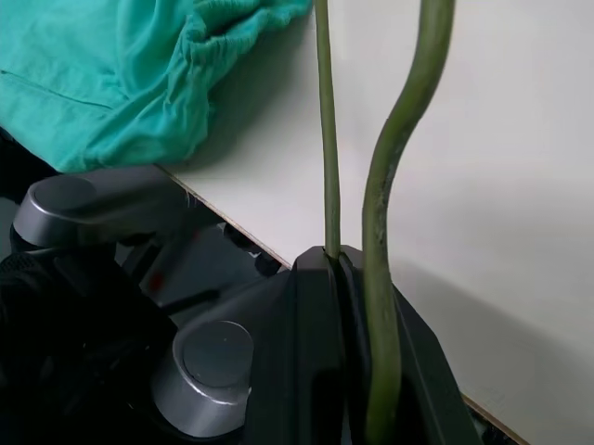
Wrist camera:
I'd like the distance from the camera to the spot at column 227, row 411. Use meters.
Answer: 0.284m from the camera.
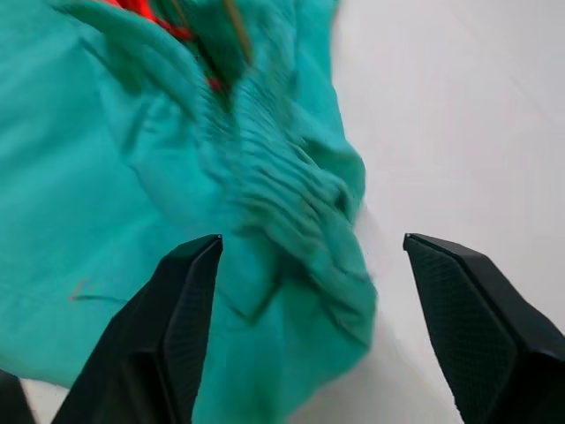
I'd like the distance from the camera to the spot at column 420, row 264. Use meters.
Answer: 0.097m from the camera.
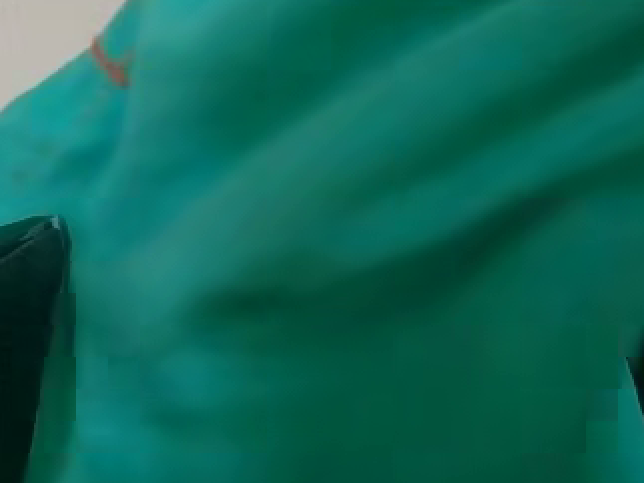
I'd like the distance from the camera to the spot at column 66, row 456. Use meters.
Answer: 0.096m from the camera.
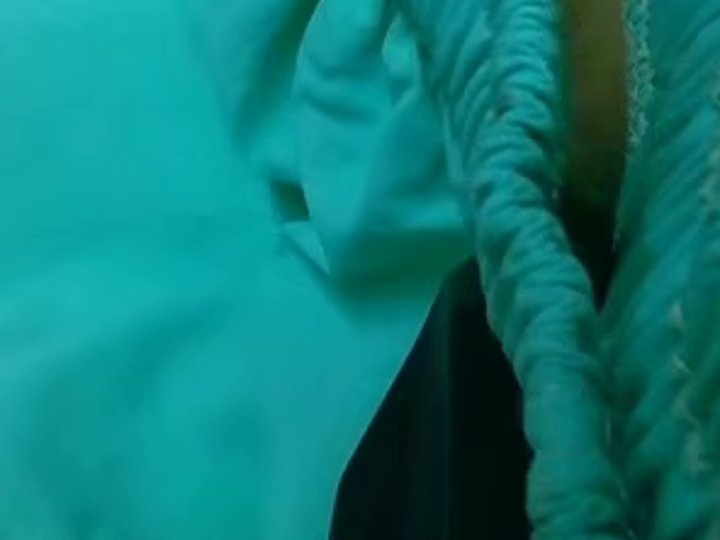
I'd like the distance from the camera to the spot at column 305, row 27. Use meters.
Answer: 0.122m from the camera.
